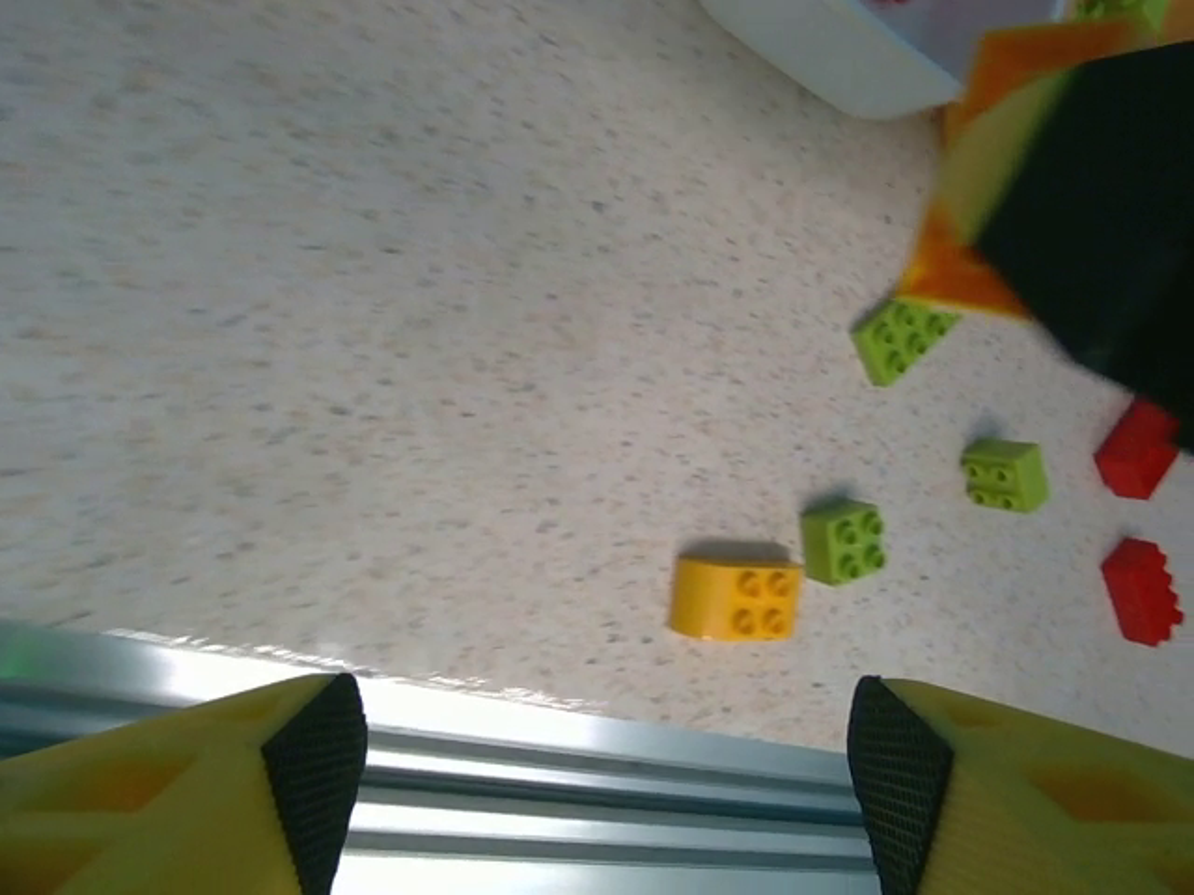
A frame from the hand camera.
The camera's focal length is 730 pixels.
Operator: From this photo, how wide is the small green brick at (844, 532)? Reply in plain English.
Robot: A gripper closing on the small green brick at (844, 532) needs an opening of about 35 mm.
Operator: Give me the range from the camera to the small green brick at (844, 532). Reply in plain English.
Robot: The small green brick at (844, 532) appears at a camera distance of 320 mm.
